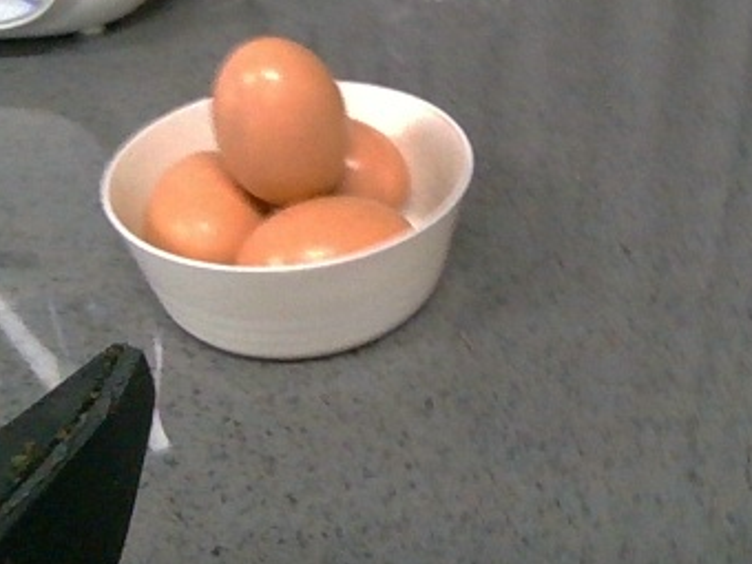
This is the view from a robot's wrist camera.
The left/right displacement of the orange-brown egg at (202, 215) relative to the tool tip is 3.0 in to the left.
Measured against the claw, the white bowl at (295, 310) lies left.
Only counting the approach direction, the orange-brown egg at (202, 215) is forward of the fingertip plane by 6.1 in.
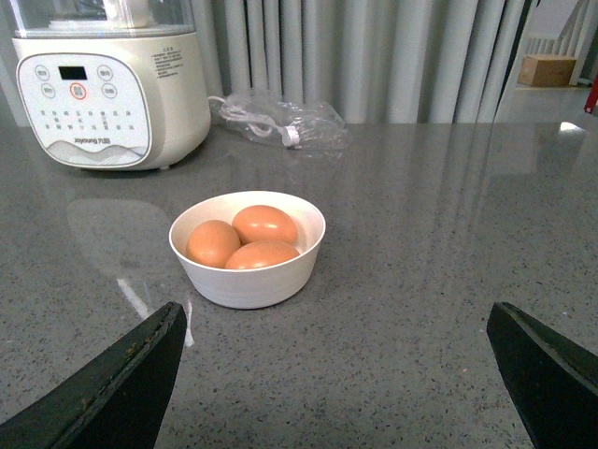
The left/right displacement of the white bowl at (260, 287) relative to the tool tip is 1.4 in to the left.
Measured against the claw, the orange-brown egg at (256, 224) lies left.
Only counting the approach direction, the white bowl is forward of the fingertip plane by 4.7 in.
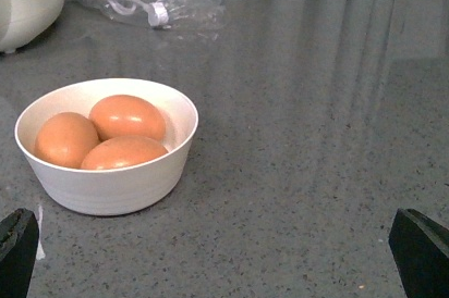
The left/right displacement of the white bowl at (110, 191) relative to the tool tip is 1.7 in to the left.
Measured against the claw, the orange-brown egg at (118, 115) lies left.
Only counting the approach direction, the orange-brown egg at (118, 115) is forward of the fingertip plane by 7.4 in.
